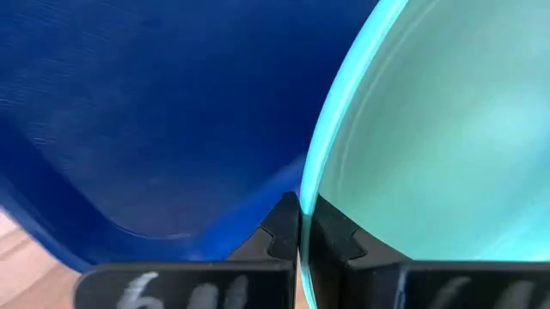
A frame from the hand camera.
[INFO] viewer distance to the spot at (202,221): 0.181 m
[INFO] the spot at (157,193) distance from lens: 0.169 m
[INFO] farther one between the spot at (455,277) and the spot at (226,91): the spot at (226,91)
[INFO] the spot at (174,58) z-depth: 0.158 m
